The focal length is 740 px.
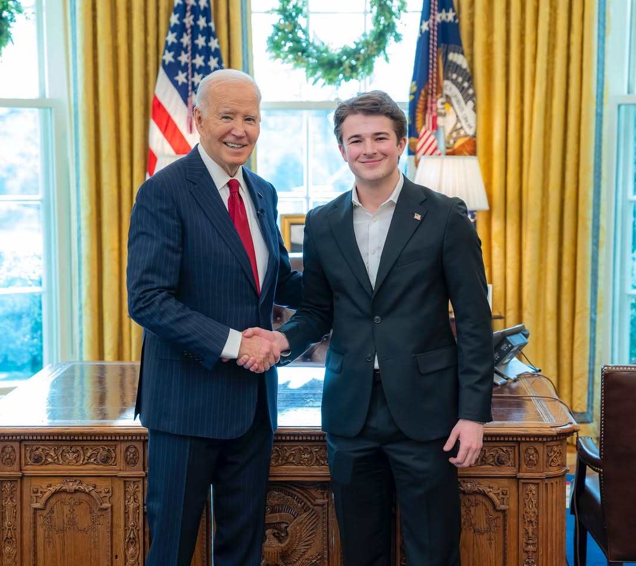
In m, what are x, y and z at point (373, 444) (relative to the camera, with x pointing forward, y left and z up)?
(1.86, -0.14, -0.40)

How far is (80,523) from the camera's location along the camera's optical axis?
88.8 inches

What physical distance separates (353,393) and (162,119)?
302cm

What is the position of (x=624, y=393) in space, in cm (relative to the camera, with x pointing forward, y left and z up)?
(218, -90, -32)

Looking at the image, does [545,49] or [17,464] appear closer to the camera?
[17,464]

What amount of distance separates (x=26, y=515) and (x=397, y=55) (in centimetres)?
360

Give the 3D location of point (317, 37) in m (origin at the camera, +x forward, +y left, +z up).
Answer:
(4.73, 0.01, 1.56)

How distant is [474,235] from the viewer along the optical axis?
186cm

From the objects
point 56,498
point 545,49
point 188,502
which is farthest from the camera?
point 545,49

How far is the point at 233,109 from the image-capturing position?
193 cm

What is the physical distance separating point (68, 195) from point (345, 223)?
10.7ft

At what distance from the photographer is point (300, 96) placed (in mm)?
4809

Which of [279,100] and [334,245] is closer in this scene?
[334,245]

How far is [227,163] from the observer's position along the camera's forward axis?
77.6 inches

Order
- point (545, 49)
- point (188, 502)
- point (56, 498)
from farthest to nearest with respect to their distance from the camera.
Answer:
point (545, 49) > point (56, 498) > point (188, 502)

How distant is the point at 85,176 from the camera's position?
4453 millimetres

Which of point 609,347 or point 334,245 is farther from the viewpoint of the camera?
point 609,347

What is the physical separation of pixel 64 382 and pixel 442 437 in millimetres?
1554

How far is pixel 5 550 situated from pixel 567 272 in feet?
11.3

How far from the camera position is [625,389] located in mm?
2180

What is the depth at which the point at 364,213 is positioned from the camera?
1.94 meters

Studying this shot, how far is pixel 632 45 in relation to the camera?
460 centimetres

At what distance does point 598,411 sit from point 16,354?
3685mm
